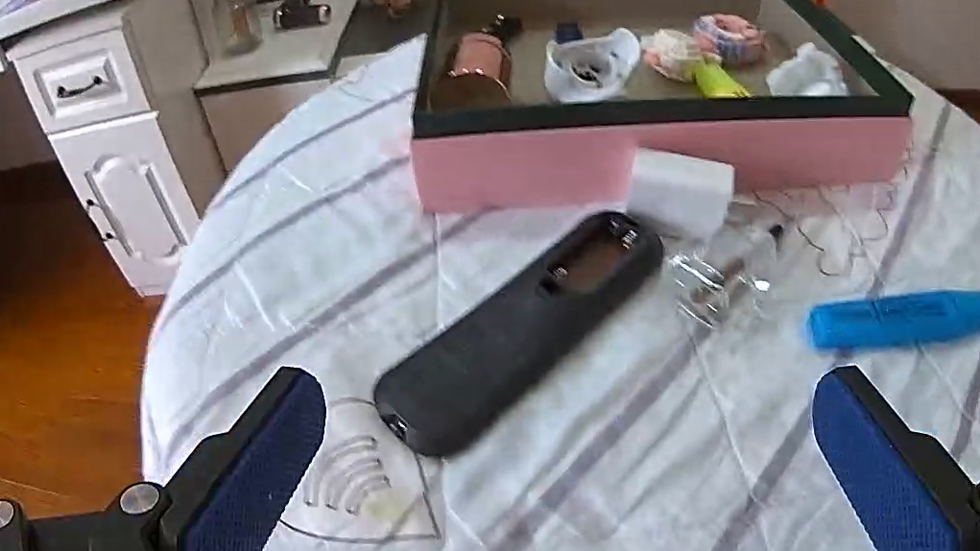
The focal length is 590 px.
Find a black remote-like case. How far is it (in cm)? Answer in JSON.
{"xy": [521, 339], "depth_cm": 23.1}
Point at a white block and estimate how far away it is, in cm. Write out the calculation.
Pixel: (680, 190)
Endpoints: (630, 183), (728, 207)
Size in pixels = sqrt((728 - 630)^2 + (207 - 183)^2) = 101 px
Physical size: about 4.8 cm
Distance from the camera = focal length * physical size / size in pixels = 590 * 4.8 / 101 = 28.0 cm
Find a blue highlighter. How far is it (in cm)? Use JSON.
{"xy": [900, 320], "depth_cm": 23.2}
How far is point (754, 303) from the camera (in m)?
0.257
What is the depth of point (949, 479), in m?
0.067
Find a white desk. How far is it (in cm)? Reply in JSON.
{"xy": [99, 70], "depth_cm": 76.2}
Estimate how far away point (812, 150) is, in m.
0.304
